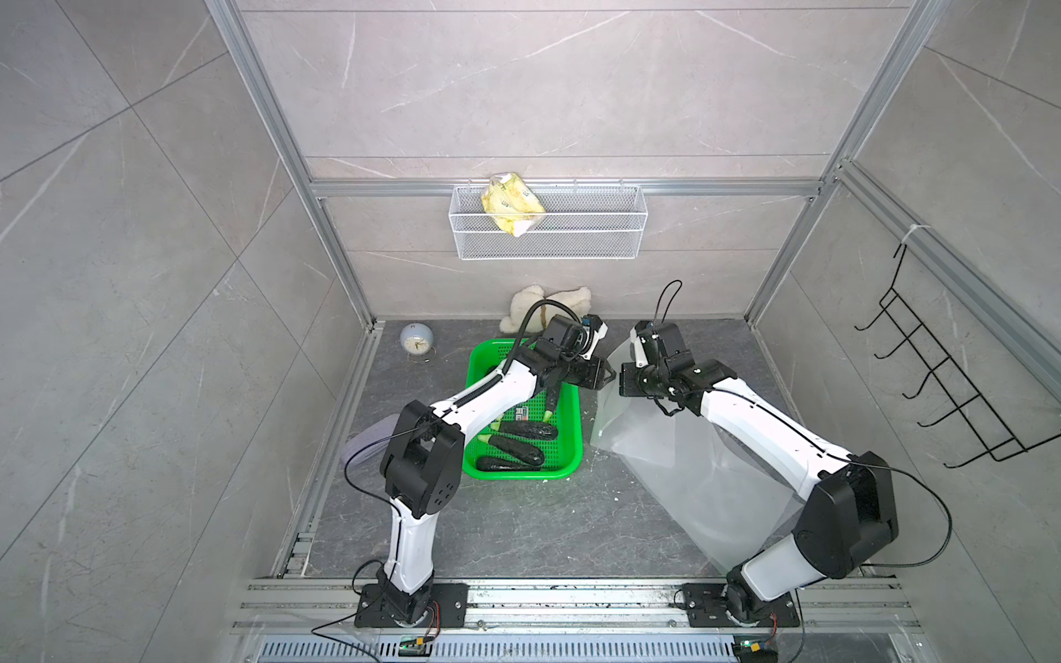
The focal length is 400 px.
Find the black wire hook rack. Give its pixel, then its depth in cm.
(966, 400), 64.6 cm
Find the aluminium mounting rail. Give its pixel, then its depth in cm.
(274, 608), 76.3 cm
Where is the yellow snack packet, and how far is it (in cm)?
(507, 197), 88.0 cm
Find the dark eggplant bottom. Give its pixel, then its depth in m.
(489, 463), 0.891 m
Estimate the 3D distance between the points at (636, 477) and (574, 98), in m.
0.812
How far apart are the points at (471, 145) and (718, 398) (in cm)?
72.4
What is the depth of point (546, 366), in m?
0.663
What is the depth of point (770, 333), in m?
1.241
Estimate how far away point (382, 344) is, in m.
1.172
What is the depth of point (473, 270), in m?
1.140
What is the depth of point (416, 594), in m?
0.649
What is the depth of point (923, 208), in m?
0.723
